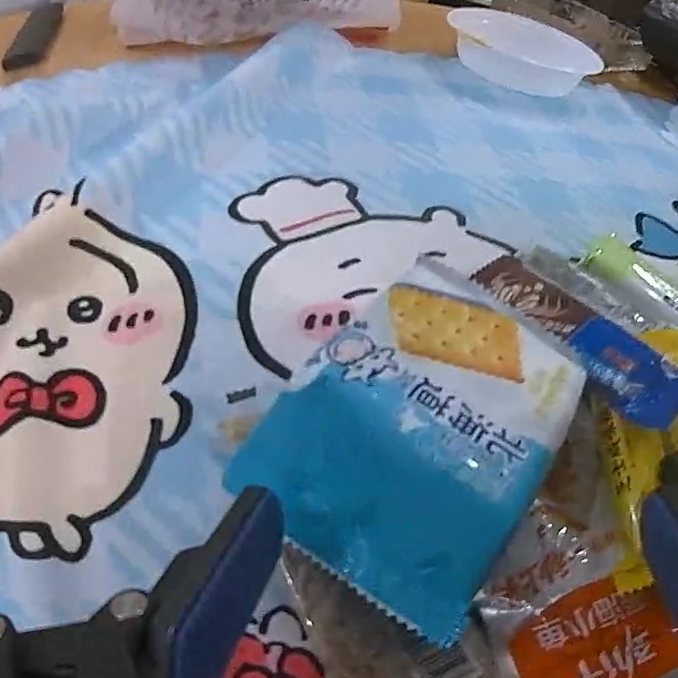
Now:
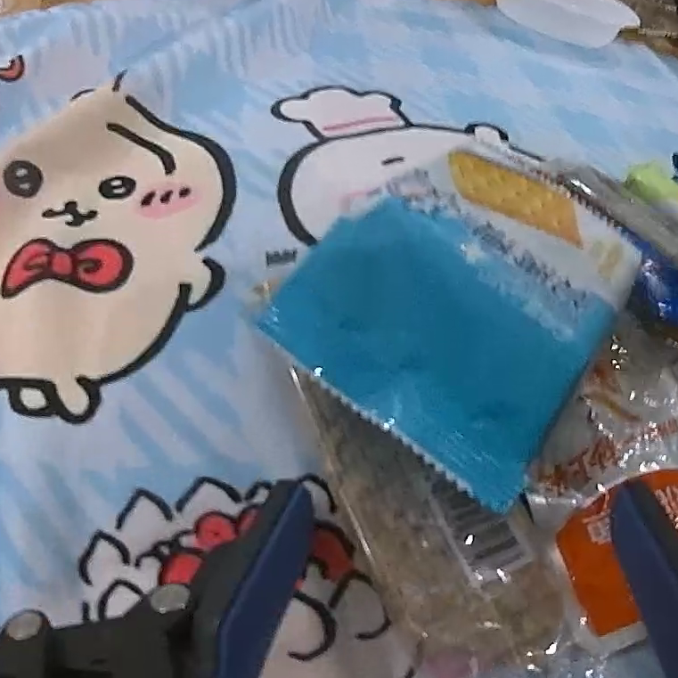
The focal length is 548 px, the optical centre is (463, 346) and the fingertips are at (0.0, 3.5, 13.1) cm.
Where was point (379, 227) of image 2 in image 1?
[321, 398]
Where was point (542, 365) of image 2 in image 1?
[477, 521]
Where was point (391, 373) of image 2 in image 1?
[342, 529]
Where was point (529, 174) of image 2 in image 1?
[474, 296]
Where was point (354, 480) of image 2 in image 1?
[320, 614]
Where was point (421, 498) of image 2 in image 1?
[380, 629]
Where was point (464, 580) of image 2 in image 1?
out of view
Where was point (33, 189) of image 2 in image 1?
[5, 316]
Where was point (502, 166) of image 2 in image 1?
[445, 294]
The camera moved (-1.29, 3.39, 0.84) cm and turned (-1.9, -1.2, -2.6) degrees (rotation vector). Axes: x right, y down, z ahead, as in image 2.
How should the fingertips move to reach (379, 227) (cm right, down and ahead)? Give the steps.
In image 1: (321, 398)
Lens distortion: small
With the camera's turn undone = (321, 398) rotated by (1.9, 1.2, 2.6) degrees = (332, 373)
Parallax in y = 373 - 227 = 146 px
Pixels from centre = 373 - 346 = 27 px
Depth = (focal length * move down - pixels from centre * move ahead) / parallax = (548 * 3.39 - 27 * 0.84) / 146 = (1857.72 - 22.68) / 146 = 1835.04 / 146 = 12.6 cm
Right of the camera = (x - centre x) * depth / focal length = (379 - 463) * 12.6 / 548 = -1.9 cm
Down from the camera = (y - centre y) * depth / focal length = (227 - 346) * 12.6 / 548 = -2.7 cm
Offset = (right, down, depth) - fingertips = (-1.9, -2.7, 12.6) - (0.0, 3.5, 13.1) = (-1.9, -6.2, -0.5) cm
Would the fingertips close on that exact spot? no
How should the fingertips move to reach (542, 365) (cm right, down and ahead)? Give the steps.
In image 1: (477, 521)
Lens distortion: small
With the camera's turn undone = (477, 521) rotated by (1.9, 1.2, 2.6) degrees = (481, 502)
Parallax in y = 502 - 365 = 137 px
Pixels from centre = 502 - 346 = 156 px
Depth = (focal length * move down - pixels from centre * move ahead) / parallax = (548 * 3.39 - 156 * 0.84) / 137 = (1857.72 - 131.04) / 137 = 1726.68 / 137 = 12.6 cm
Right of the camera = (x - centre x) * depth / focal length = (542 - 463) * 12.6 / 548 = 1.8 cm
Down from the camera = (y - centre y) * depth / focal length = (365 - 346) * 12.6 / 548 = 0.4 cm
Offset = (right, down, depth) - fingertips = (1.8, 0.4, 12.6) - (0.0, 3.5, 13.1) = (1.8, -3.1, -0.5) cm
Would the fingertips close on that exact spot? no
